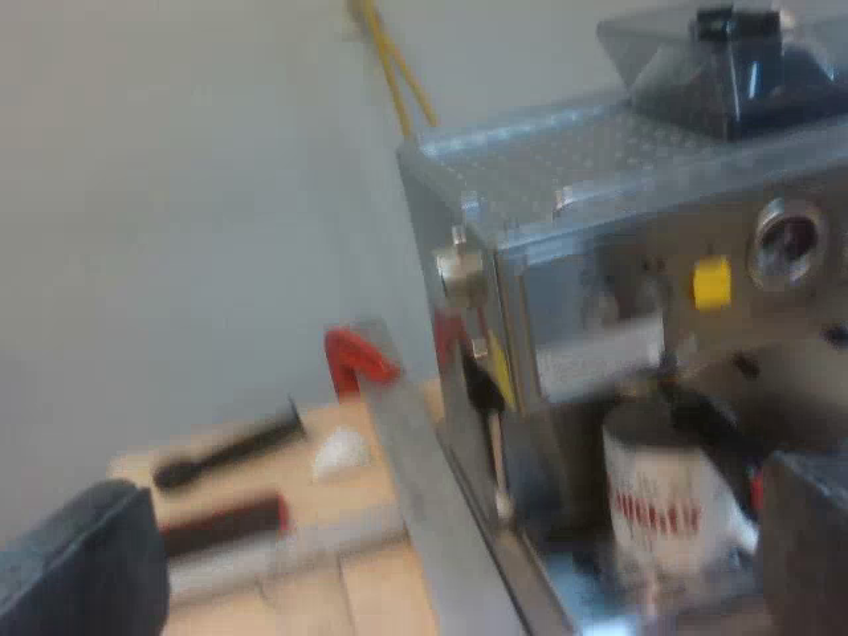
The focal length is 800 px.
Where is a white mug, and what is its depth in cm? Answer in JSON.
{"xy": [679, 517], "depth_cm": 49.8}
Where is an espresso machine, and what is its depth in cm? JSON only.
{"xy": [616, 241], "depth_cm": 38.5}
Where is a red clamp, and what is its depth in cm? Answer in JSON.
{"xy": [351, 357], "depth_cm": 90.0}
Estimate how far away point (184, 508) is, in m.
0.771
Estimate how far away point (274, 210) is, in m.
1.015
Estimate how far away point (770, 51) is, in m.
0.458
